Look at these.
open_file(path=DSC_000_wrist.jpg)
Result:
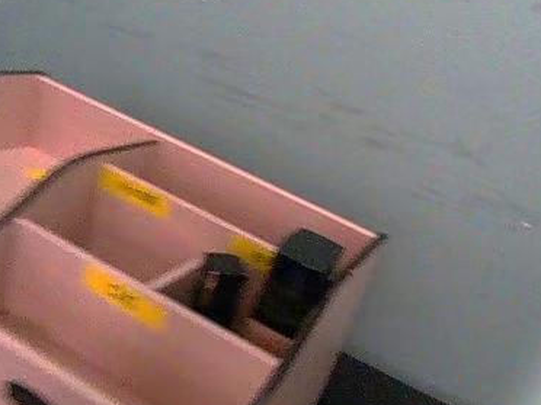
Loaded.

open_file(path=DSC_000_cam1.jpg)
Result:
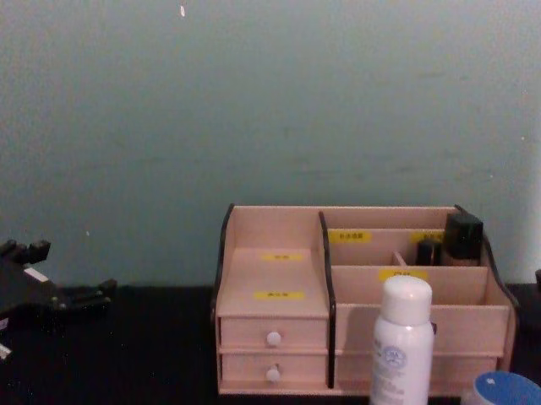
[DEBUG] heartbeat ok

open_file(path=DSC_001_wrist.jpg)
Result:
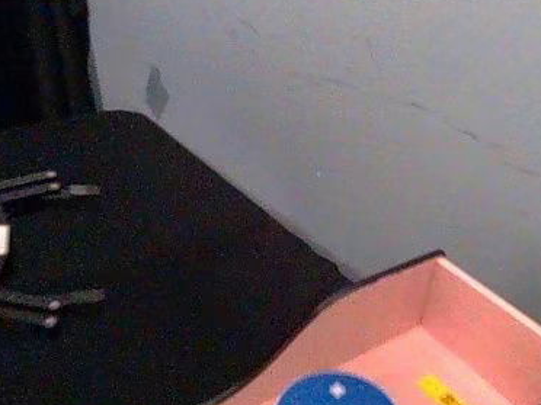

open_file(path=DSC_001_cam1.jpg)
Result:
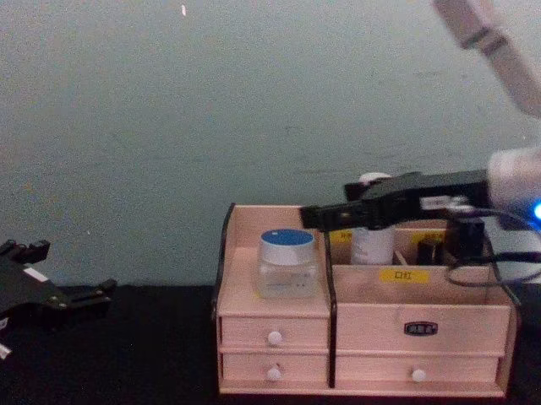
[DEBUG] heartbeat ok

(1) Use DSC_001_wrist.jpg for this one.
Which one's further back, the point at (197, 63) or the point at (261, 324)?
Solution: The point at (197, 63)
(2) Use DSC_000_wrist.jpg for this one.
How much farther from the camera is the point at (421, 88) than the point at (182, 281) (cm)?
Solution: 8.5 centimetres
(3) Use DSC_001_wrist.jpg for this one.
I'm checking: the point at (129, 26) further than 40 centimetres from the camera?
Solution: Yes
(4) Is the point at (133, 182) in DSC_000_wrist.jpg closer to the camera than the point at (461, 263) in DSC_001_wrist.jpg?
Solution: Yes
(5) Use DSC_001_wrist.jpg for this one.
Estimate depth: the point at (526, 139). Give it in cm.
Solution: 34.5 centimetres
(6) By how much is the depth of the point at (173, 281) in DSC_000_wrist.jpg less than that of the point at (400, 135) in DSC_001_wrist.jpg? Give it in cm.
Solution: 13.4 centimetres
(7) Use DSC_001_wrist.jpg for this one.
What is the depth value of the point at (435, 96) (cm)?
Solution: 39.8 centimetres
